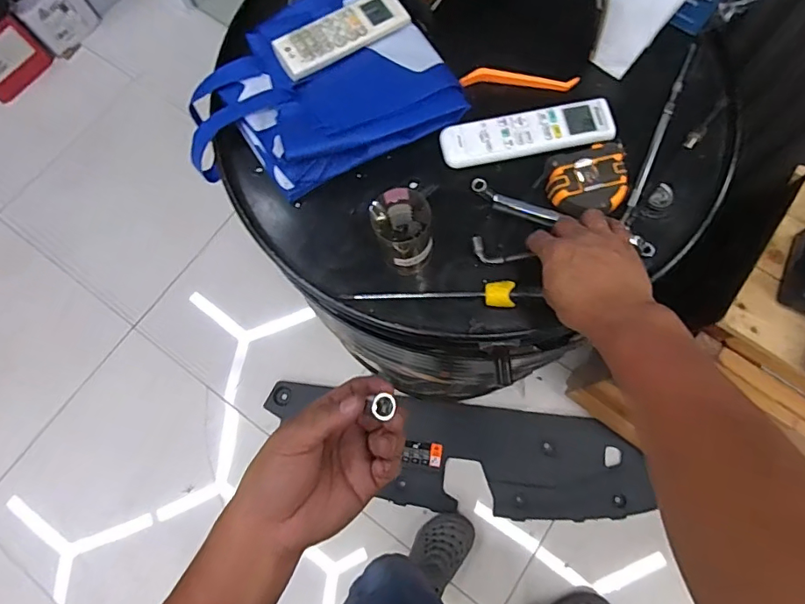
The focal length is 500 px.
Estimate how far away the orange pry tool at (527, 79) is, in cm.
55.9
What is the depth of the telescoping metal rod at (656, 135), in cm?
53.9
